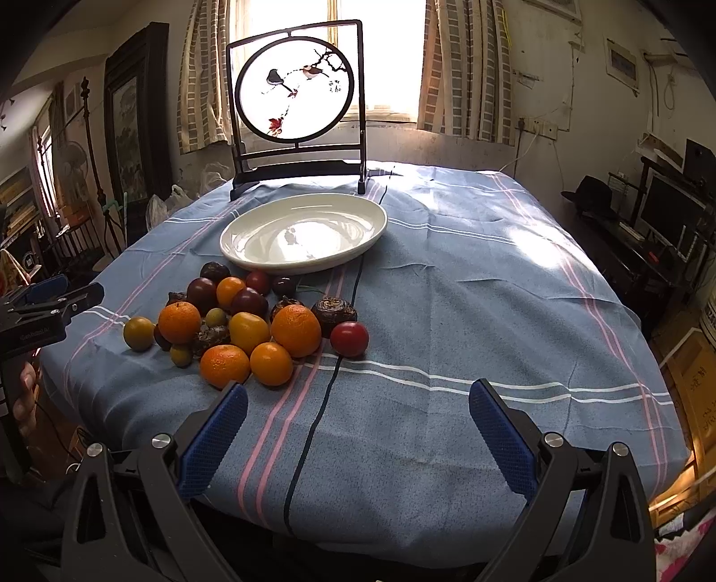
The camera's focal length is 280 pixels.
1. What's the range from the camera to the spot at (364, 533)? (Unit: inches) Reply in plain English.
The spot at (364, 533) appears at a camera distance of 4.8 inches.
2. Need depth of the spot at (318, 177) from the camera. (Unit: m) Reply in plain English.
The z-distance from the camera to the spot at (318, 177) is 0.716 metres.
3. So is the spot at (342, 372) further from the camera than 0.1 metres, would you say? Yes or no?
yes
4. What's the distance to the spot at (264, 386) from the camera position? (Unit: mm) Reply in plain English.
The spot at (264, 386) appears at a camera distance of 210 millimetres.
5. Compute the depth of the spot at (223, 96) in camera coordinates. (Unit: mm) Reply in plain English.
The distance between the lens and the spot at (223, 96) is 988 millimetres.
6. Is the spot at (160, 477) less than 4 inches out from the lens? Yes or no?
yes
